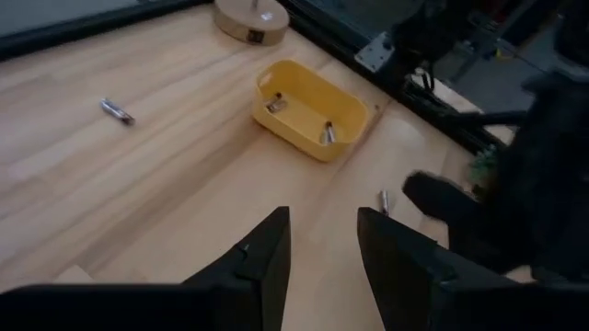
* **depth at the yellow tray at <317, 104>:** 0.465 meters
* **finger alignment to the copper-tipped battery at <111, 108>:** 0.229 meters left, 0.002 meters up
